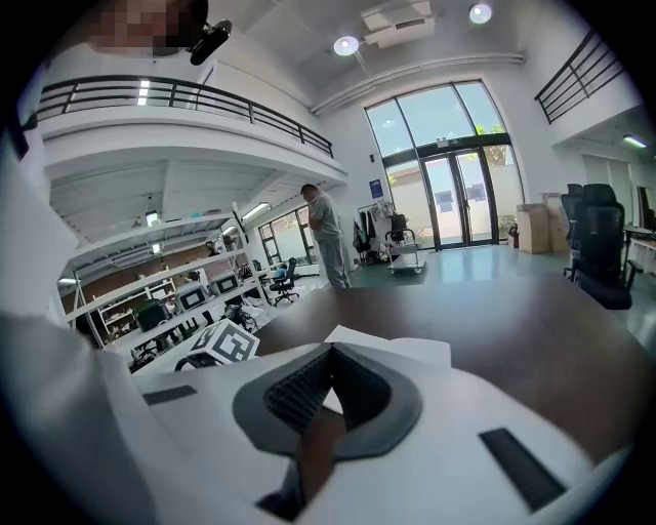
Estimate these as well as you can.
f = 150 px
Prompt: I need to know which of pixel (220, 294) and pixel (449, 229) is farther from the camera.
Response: pixel (449, 229)

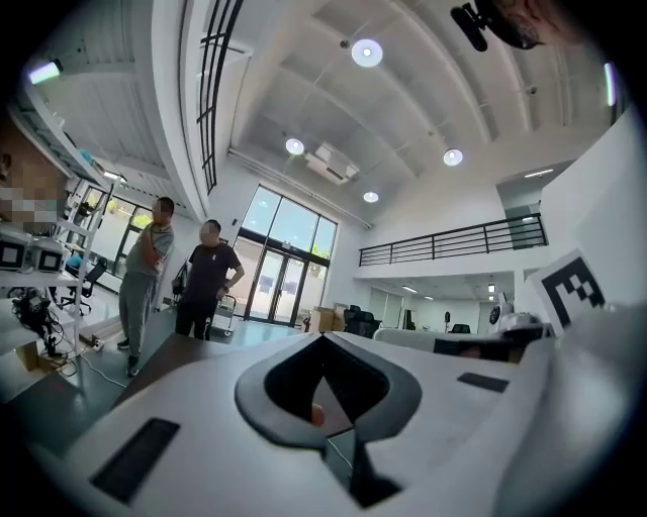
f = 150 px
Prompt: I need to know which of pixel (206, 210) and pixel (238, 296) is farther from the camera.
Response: pixel (238, 296)

